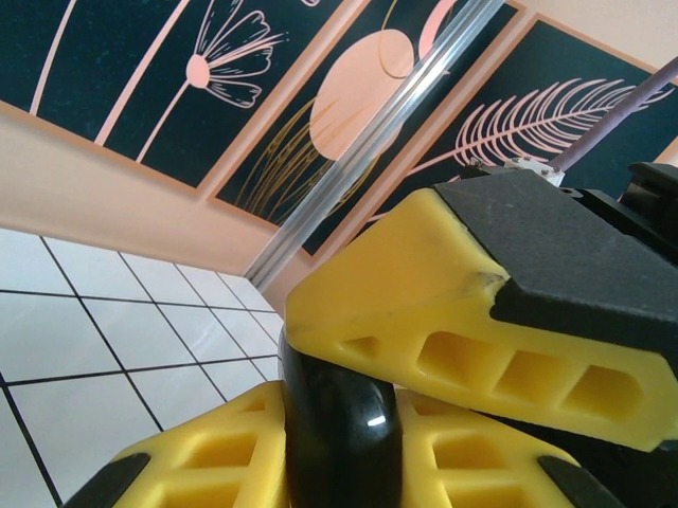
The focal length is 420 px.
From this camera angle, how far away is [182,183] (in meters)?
0.595

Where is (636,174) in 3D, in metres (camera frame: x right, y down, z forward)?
(0.077, -0.021, 0.107)

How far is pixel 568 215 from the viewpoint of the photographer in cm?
7.8

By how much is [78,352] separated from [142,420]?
81 mm

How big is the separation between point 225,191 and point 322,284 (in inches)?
24.38

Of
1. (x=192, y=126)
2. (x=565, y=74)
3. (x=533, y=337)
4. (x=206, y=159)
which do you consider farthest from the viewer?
(x=565, y=74)

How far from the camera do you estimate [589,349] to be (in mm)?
60

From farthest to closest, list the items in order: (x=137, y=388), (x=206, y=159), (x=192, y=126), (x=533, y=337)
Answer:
(x=206, y=159) → (x=192, y=126) → (x=137, y=388) → (x=533, y=337)

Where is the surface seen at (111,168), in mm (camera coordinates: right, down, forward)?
(-272, -106, 502)

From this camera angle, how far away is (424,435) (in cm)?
7.0

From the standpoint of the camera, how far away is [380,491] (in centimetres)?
6.6

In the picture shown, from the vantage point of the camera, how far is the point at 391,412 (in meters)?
0.070

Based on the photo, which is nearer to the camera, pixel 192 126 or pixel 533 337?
pixel 533 337

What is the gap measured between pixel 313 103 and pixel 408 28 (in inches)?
8.64

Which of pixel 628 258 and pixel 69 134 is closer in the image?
pixel 628 258

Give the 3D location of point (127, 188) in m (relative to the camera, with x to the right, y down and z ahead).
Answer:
(-0.269, -0.087, 0.536)

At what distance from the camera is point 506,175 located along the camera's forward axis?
9.3cm

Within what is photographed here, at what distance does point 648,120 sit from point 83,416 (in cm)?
84.7

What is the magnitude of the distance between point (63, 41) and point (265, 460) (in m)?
0.463

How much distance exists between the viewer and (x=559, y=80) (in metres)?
0.728

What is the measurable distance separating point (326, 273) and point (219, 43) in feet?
1.647

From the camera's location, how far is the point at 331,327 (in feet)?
0.230

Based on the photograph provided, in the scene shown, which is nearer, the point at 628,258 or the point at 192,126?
the point at 628,258
